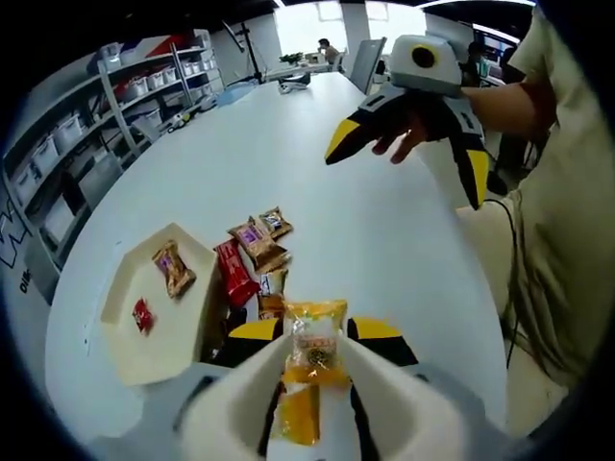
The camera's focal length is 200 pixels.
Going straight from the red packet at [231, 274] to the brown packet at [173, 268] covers 7.9 centimetres.
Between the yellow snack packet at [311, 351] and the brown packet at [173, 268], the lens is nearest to the yellow snack packet.
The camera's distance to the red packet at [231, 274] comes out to 18.4 centimetres.
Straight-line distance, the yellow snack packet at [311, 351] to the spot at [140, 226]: 39.4 centimetres.
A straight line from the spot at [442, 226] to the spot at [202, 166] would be 46.8 centimetres long.
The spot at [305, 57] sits 252.9 centimetres from the camera.
